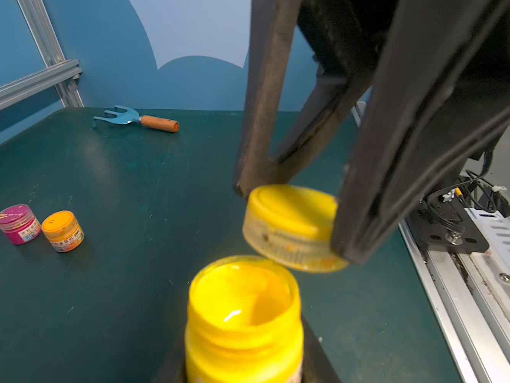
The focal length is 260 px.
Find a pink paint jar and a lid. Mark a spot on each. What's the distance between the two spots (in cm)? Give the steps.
Pink paint jar: pixel (16, 221), depth ≈ 29.0 cm
Lid: pixel (290, 214), depth ≈ 7.7 cm
Gap in the image plane ≈ 27.1 cm
Depth gap = 29.0 - 7.7 = 21.3 cm
Distance = √(gap in the image plane² + depth gap²) = √(27.1² + 21.3²) = 34.5 cm
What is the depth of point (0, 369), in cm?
20.5
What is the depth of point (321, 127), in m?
0.111
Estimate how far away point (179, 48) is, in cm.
55.5
